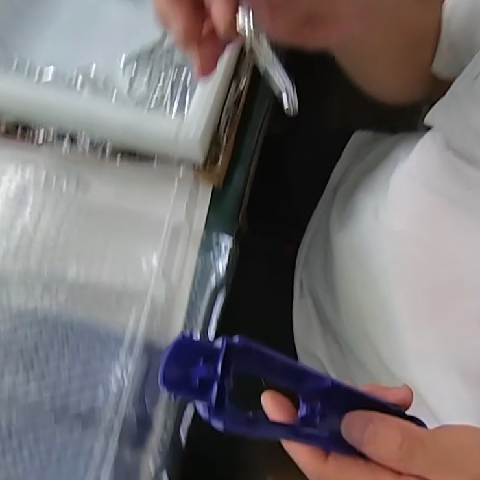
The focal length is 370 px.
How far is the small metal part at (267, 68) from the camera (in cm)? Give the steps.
Opposite edges: (237, 11), (297, 113)
True span ≈ 5.8 cm
Span in pixels = √((297 − 237)² + (113 − 11)²) = 118 px
Distance = focal length × true span / span in pixels = 370 × 5.8 / 118 = 18.2 cm
